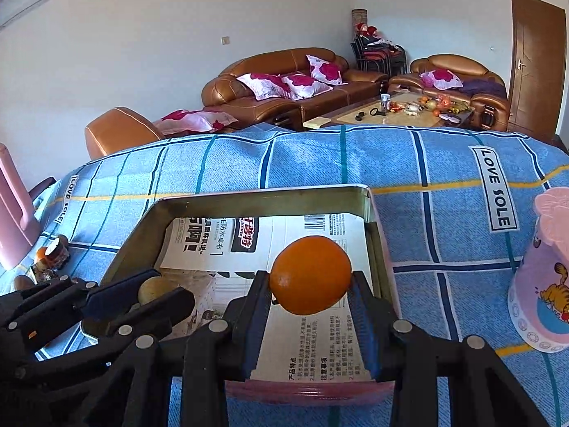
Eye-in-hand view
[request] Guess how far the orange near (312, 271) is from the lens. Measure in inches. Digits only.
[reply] 4.1
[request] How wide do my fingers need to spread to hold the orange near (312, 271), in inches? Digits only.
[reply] 1.5
